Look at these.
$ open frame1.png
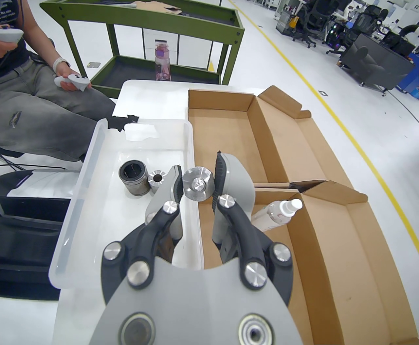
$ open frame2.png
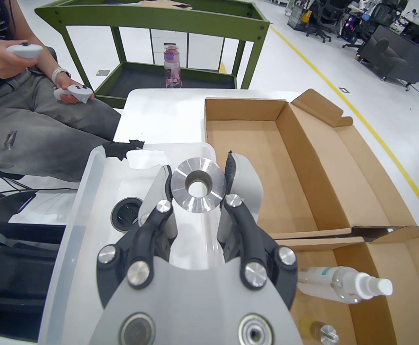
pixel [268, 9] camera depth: 13.6 ft
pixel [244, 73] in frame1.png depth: 6.6 ft
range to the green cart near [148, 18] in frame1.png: 1.6 ft
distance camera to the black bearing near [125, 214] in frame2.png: 0.8 ft
